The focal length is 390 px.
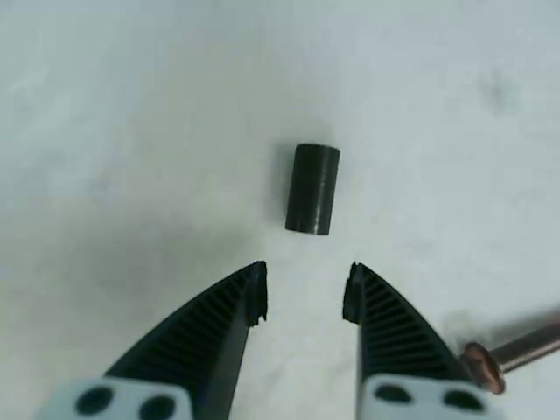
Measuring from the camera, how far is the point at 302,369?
0.570 feet

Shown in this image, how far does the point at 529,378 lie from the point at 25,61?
25.8cm

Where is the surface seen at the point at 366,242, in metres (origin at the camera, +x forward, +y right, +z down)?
(0.174, 0.034, 0.014)

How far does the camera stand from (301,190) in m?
0.16

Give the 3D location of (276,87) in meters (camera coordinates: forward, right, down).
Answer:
(0.170, -0.005, -0.053)

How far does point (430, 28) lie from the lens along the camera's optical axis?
6.83 inches

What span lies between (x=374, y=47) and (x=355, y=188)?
0.203ft

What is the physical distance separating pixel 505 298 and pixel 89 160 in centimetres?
19.2

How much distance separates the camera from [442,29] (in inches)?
6.85

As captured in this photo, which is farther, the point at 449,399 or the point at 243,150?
the point at 243,150

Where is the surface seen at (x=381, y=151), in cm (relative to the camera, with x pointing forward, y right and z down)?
(17.4, 4.1, -2.6)

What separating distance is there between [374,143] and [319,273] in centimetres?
6.2

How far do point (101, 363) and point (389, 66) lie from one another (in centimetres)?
17.8

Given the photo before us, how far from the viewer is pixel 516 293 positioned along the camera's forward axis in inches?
7.06

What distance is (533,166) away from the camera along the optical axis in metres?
0.18

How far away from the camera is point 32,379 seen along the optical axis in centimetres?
16.6

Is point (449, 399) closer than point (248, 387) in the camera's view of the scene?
Yes

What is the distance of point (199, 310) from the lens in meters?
0.10

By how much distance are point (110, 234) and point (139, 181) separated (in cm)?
2.6

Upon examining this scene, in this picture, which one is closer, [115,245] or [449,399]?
[449,399]

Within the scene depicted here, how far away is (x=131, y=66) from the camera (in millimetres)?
166
